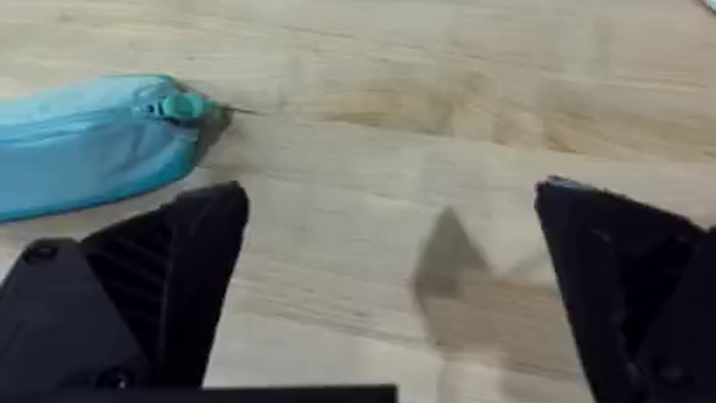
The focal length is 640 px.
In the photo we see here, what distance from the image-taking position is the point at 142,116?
40.1 centimetres

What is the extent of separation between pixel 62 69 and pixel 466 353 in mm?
373

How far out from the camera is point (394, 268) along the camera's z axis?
0.418 meters

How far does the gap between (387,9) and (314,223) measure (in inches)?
6.16

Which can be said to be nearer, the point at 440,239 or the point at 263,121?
the point at 440,239

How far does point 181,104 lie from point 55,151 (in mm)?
81

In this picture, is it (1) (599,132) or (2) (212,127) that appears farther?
(2) (212,127)

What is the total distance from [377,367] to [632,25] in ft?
0.887

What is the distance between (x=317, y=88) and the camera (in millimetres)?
445

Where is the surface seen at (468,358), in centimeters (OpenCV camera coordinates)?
(6.8, 9.6, 40.0)

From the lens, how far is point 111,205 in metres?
0.480

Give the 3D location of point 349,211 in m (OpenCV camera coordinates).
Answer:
(-0.006, 0.006, 0.430)

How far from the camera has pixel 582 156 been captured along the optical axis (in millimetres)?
392

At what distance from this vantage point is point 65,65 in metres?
0.506

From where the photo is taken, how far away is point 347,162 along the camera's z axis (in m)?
0.434

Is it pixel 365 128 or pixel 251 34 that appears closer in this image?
pixel 365 128

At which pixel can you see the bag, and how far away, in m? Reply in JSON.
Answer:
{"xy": [28, 151], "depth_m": 0.405}

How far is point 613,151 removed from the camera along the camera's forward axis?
1.268 ft
